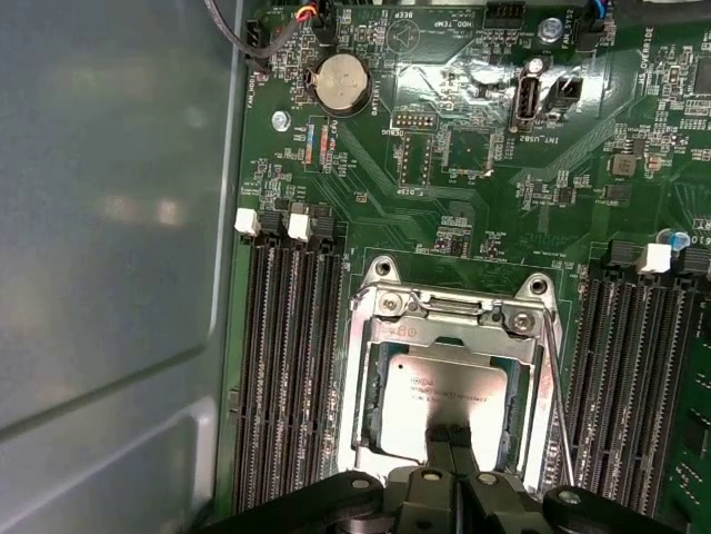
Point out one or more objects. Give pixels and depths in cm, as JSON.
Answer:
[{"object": "chip", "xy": [446, 384], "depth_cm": 15.5}, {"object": "shiny silver coin battery", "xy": [341, 85], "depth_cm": 15.9}, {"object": "cover", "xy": [383, 324], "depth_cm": 16.3}]

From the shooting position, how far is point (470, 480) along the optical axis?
11.0cm

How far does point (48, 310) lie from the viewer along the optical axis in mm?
101

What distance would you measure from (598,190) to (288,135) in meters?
0.114

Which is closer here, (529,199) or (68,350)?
(68,350)

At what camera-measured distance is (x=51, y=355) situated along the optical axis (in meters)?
0.103

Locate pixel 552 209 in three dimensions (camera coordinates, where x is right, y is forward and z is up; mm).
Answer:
(69, 152, 23)

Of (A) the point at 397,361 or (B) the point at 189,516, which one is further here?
(B) the point at 189,516

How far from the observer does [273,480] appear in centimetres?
18.2

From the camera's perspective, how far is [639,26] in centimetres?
14.2

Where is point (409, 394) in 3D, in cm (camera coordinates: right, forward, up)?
(2.0, 15.9, -4.3)

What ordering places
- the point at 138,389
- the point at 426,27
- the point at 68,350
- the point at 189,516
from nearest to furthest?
the point at 68,350 → the point at 138,389 → the point at 426,27 → the point at 189,516

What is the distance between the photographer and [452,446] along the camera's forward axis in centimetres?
13.7

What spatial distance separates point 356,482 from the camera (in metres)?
0.104

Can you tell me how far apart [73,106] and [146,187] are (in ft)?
0.101

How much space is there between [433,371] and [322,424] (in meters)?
0.051

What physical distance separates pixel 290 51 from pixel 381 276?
0.093 meters

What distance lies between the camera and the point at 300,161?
0.559 ft
